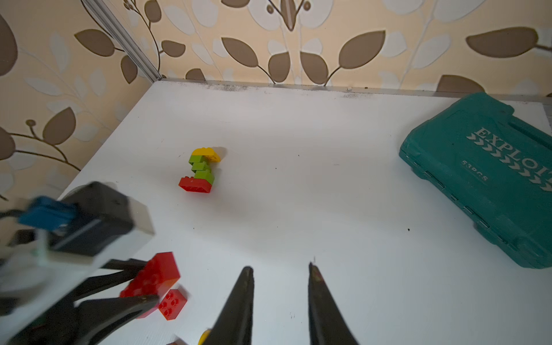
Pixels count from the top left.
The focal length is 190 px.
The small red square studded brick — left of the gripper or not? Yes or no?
Yes
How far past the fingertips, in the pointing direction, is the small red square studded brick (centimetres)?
Still 14.3 centimetres.
